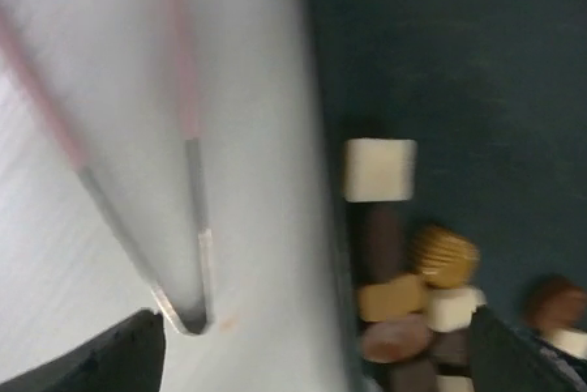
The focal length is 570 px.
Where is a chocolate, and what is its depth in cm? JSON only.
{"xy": [384, 237], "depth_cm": 25.4}
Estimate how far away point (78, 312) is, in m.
0.23
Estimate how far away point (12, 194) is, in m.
0.21
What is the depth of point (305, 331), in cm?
27.7
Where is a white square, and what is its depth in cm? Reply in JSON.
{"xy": [380, 158], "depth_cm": 24.3}
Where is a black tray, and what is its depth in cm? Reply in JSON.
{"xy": [522, 47], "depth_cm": 27.3}
